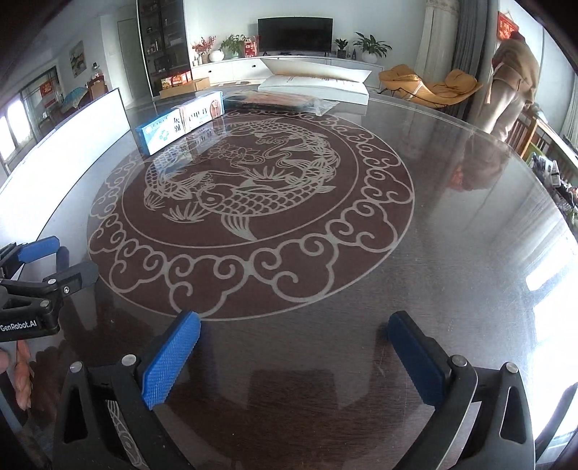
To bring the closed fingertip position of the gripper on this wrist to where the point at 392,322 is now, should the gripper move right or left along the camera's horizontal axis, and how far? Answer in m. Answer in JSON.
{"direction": "right", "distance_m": 0.056}

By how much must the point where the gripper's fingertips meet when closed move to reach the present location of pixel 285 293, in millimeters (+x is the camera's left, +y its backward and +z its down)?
(6, -13, -7)

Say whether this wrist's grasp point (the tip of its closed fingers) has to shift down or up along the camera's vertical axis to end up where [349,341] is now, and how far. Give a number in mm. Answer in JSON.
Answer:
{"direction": "down", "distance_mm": 20}

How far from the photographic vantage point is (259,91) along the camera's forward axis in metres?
0.363

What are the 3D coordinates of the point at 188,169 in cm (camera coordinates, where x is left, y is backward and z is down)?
(12.1, -22.9, -9.1)

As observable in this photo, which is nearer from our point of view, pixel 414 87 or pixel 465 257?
pixel 465 257

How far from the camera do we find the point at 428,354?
7.1 centimetres

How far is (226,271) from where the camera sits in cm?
15.1

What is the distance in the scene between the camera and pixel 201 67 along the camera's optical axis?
6.697ft

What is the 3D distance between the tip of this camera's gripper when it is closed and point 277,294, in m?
0.018

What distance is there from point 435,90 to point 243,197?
2354 millimetres

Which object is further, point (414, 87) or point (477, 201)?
point (414, 87)

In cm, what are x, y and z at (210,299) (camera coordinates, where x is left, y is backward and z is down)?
(5.4, -13.9, 3.4)

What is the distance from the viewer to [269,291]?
14.3cm

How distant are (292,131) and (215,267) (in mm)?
221

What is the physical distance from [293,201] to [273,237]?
42mm

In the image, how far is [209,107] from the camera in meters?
0.296

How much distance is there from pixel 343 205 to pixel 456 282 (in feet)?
0.389

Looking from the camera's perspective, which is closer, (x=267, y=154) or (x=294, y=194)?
(x=294, y=194)

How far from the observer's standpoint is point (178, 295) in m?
0.139

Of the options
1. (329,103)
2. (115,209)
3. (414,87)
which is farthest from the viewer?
(414,87)

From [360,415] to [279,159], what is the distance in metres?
0.241

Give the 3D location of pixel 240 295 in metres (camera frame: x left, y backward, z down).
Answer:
(0.034, -0.141, 0.031)

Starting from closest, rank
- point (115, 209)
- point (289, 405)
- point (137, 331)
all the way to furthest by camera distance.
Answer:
point (289, 405) → point (137, 331) → point (115, 209)

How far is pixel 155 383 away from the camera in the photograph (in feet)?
0.198

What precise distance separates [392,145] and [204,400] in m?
0.343

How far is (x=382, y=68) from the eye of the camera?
71.87 inches
